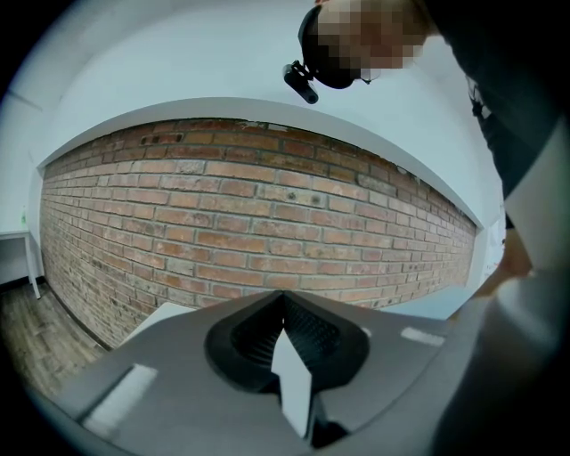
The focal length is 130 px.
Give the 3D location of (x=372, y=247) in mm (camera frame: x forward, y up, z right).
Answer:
(481, -78, 352)

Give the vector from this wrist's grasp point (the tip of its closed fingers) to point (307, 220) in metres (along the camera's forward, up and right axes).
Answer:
(0.326, 0.077, 0.067)

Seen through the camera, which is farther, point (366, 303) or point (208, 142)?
point (366, 303)

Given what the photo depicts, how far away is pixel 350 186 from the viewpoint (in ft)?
1.49

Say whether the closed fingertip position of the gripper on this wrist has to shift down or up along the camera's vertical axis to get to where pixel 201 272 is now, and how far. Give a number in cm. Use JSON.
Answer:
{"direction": "down", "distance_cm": 9.7}

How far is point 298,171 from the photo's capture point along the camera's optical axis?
424mm

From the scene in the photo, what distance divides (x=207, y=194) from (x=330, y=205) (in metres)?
0.41

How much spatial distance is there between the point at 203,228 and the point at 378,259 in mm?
667

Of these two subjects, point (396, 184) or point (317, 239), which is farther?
point (396, 184)

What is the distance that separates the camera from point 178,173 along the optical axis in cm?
36.7

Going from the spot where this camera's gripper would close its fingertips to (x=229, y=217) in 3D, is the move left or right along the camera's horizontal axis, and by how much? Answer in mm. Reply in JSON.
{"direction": "left", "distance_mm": 180}

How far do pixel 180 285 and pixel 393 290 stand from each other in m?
0.91

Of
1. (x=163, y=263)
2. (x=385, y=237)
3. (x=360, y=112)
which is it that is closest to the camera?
(x=360, y=112)

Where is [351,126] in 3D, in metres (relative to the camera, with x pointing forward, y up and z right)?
(0.317, 0.296, 0.195)

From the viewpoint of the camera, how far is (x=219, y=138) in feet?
1.25

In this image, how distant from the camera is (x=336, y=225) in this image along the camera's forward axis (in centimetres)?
45.2

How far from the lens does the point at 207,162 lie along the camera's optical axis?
1.247 feet

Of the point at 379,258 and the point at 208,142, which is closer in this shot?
the point at 208,142

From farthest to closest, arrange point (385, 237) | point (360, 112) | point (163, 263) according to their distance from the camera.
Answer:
point (385, 237), point (163, 263), point (360, 112)

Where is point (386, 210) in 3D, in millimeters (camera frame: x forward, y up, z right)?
(485, 72, 430)

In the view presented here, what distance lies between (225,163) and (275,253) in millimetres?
334

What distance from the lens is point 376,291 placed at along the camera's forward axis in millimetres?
497

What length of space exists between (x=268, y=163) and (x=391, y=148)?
1.406ft

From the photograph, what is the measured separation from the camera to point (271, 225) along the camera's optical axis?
0.42 metres

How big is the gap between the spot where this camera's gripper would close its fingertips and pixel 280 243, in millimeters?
317

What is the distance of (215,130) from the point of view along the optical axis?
376 mm

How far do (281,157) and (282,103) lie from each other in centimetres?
16.5
